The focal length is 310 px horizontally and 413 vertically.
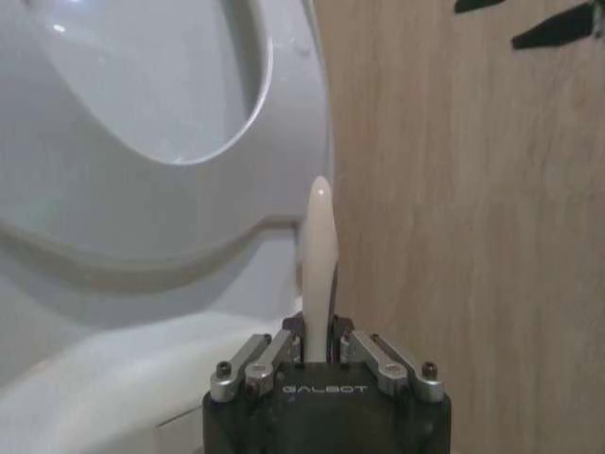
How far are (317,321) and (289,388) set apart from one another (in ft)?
0.184

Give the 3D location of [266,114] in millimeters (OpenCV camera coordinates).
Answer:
(-36, -83, 298)

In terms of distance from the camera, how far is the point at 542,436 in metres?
0.456

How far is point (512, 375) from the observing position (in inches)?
19.05

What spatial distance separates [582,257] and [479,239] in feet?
0.435

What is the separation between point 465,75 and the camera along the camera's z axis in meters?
0.543

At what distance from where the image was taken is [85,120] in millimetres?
204

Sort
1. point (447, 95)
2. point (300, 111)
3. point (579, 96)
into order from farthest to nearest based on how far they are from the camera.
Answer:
point (447, 95)
point (579, 96)
point (300, 111)

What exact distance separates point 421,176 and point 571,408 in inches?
13.71

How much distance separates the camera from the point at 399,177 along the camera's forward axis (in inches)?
24.78

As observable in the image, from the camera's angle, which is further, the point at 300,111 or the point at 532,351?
the point at 532,351

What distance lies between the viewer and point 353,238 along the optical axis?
70.8 centimetres

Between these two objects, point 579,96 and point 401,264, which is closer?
point 579,96

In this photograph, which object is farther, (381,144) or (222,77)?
(381,144)

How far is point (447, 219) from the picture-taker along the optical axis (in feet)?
1.840

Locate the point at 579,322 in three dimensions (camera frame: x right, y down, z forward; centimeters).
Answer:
(38.8, 9.7, 42.9)

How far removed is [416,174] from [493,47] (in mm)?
199

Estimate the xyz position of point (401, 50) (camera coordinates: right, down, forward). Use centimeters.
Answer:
(20.0, -27.5, 63.1)

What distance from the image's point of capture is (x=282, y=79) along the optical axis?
31.7cm

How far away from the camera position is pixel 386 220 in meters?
0.649

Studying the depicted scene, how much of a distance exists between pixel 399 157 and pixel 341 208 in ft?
0.536

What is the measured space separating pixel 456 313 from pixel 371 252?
0.193 meters

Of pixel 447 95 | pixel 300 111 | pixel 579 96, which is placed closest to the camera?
pixel 300 111
